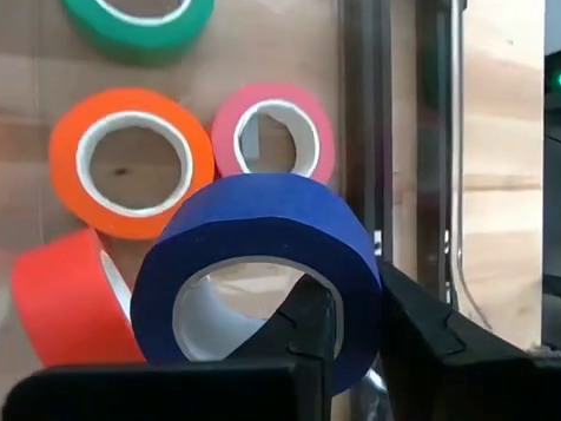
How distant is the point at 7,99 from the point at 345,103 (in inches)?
6.42

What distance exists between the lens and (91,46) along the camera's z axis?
0.585ft

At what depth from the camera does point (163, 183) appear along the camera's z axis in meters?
0.188

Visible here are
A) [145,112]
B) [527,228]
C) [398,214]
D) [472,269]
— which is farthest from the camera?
[527,228]

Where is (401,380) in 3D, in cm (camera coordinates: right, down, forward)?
(2.5, 3.5, 7.6)

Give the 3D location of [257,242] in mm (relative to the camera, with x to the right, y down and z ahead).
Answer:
(-4, 6, 78)

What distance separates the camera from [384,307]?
0.278 feet

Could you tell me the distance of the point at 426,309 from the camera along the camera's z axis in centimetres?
7.2

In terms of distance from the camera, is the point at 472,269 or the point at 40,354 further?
the point at 472,269

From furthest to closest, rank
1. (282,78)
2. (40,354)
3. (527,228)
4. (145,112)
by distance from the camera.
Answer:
(527,228) → (282,78) → (145,112) → (40,354)

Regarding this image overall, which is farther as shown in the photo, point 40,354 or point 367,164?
point 367,164

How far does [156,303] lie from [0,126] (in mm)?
135

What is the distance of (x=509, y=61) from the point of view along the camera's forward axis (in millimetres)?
271

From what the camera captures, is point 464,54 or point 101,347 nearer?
point 101,347

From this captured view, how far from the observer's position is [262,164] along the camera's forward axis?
0.210 m

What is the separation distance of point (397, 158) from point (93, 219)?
17.2cm

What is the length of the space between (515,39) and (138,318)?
1.051ft

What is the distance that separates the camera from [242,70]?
20.4cm

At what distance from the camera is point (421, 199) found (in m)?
0.245

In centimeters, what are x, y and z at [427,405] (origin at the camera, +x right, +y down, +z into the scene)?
(2.5, 3.3, 6.2)

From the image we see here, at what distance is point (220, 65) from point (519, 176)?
234 millimetres

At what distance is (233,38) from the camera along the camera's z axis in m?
0.202

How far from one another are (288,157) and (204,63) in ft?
0.211
